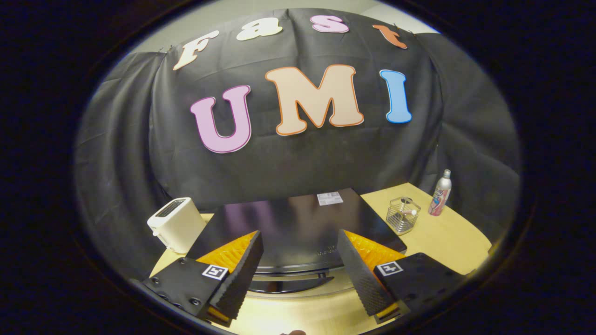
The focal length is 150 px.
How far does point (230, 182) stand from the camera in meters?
0.621

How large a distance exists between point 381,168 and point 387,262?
655 millimetres

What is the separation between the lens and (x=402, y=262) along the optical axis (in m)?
0.061

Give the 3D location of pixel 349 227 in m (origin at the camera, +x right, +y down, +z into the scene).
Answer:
(0.072, 0.092, 0.206)

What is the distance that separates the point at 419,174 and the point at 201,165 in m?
1.123

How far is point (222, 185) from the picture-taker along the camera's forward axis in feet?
2.045

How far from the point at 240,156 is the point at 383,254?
59.9 cm

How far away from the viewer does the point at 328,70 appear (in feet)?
1.501

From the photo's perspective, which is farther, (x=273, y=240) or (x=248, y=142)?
(x=248, y=142)

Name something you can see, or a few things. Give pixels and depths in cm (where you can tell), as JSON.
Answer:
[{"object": "door handle", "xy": [291, 285]}, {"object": "cream-coloured slot toaster", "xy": [176, 223], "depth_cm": 33.0}, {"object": "pale wooden table", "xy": [447, 237]}, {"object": "small white sticker", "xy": [329, 198], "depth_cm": 29.9}, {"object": "small clear wire-framed holder", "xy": [403, 215]}]

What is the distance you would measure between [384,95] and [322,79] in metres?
0.281

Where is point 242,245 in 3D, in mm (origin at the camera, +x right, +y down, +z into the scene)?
(-49, 69, 106)

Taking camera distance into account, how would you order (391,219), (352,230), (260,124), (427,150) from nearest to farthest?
(352,230) → (391,219) → (260,124) → (427,150)

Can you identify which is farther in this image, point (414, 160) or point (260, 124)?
point (414, 160)

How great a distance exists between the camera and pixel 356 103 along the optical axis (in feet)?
1.708

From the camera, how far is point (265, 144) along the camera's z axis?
56.8cm

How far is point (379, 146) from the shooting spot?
1.958 feet

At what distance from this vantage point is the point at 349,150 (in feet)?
1.955
